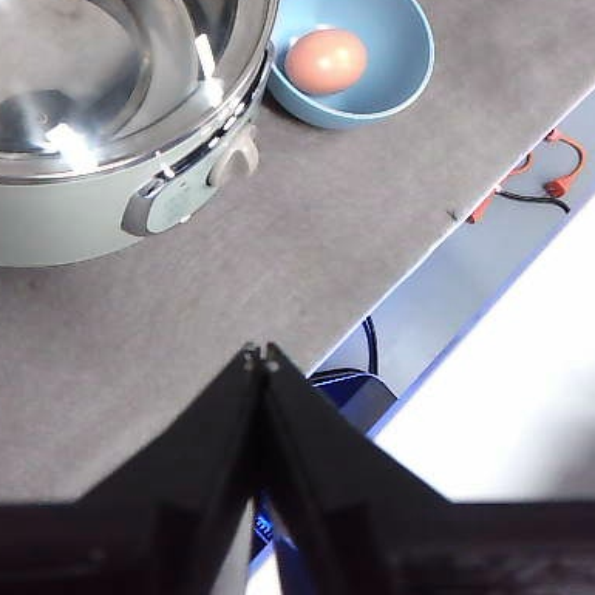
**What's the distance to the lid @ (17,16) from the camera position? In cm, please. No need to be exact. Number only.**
42

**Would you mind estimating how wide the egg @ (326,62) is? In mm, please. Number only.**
55

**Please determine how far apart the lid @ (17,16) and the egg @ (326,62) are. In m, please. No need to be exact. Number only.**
0.19

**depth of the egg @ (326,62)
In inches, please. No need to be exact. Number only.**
18

